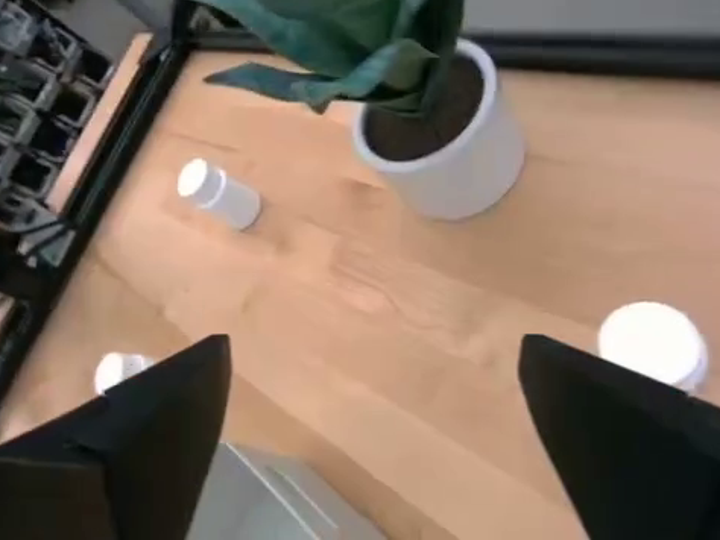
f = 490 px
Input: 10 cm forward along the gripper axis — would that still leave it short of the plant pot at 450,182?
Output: Yes.
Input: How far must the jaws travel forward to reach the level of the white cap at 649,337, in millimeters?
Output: 77 mm.
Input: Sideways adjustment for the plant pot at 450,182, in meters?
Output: Right: 0.06 m.
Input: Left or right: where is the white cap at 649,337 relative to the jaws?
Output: Right.
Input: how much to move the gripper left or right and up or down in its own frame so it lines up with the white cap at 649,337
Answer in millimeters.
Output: Right: 118 mm, down: 38 mm.
